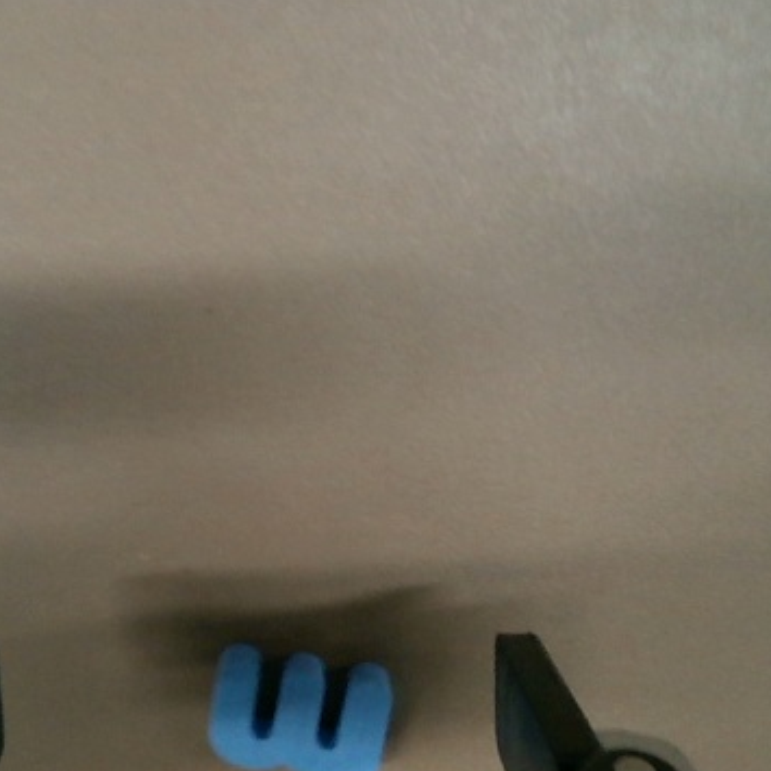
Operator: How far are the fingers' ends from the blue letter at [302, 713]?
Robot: roughly 0.020 m
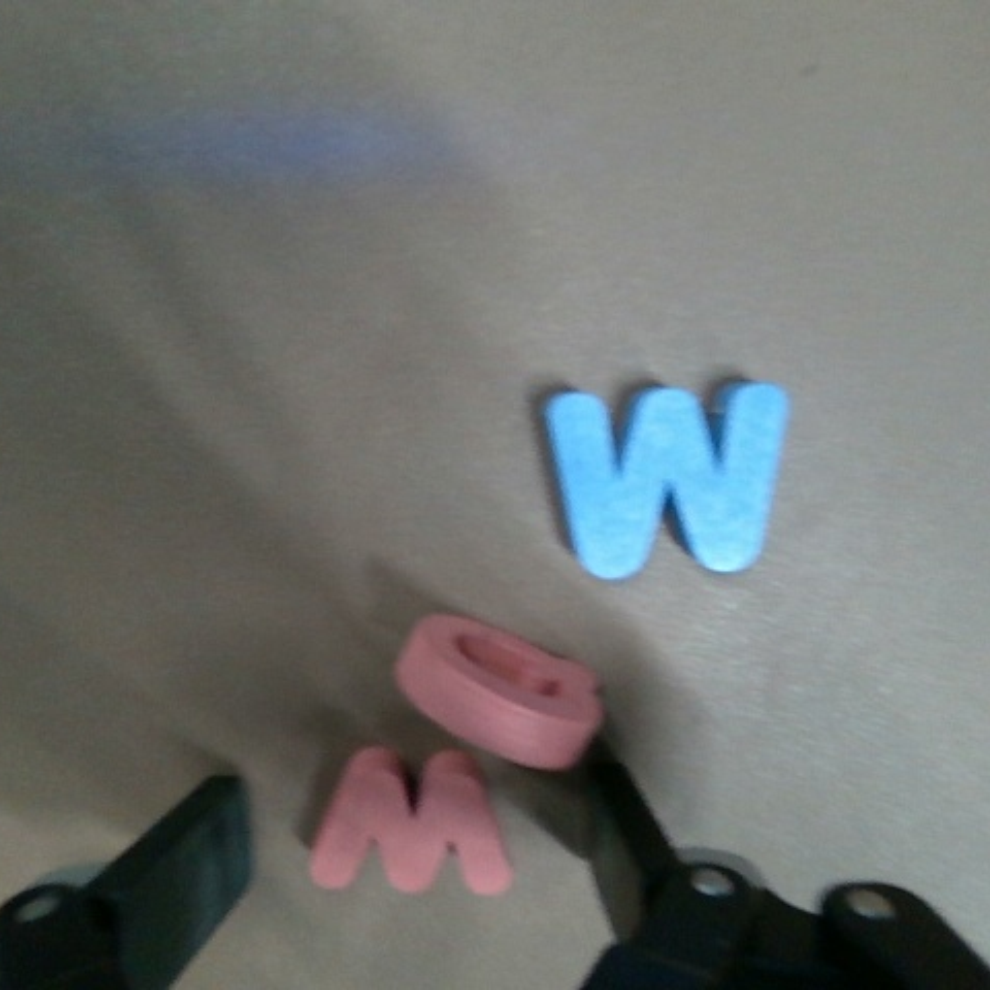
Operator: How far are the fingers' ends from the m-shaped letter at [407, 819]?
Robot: roughly 0.024 m
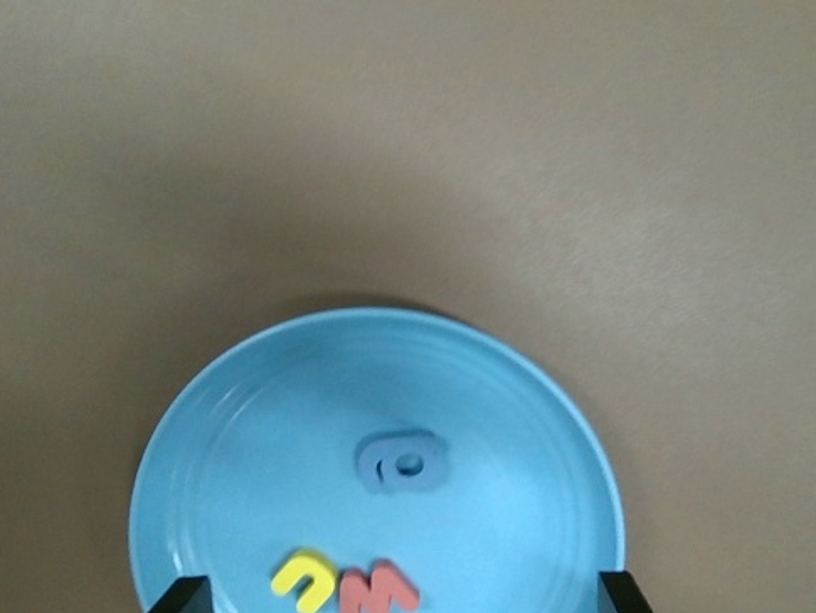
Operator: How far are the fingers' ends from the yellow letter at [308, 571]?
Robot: roughly 0.125 m
